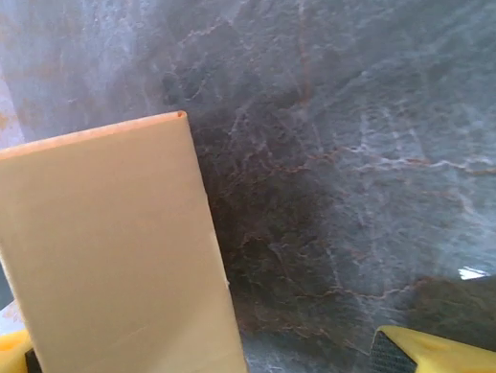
Question: What is the lateral distance, with direction, from the gripper tips to the box located at 118,282?
Answer: 21 mm left.

Question: Is moving up or moving down in the wrist cam view what aims the gripper at the box located at 118,282?
Answer: Up.

